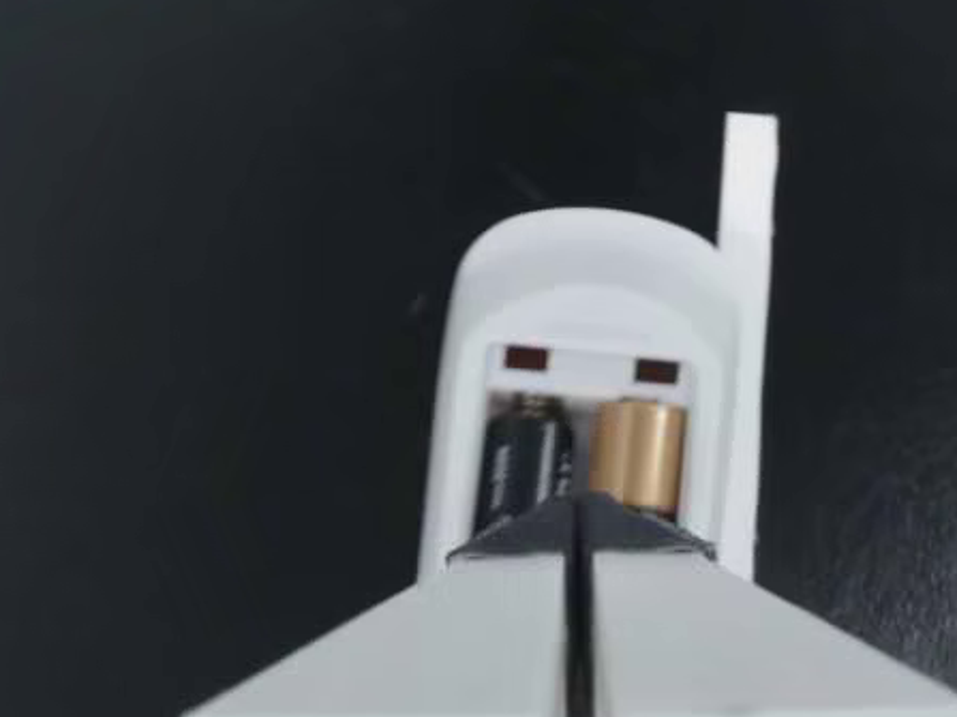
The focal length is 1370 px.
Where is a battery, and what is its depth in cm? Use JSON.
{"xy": [527, 444], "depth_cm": 21.1}
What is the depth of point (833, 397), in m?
0.242
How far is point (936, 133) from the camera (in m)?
0.255
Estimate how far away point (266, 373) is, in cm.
24.2
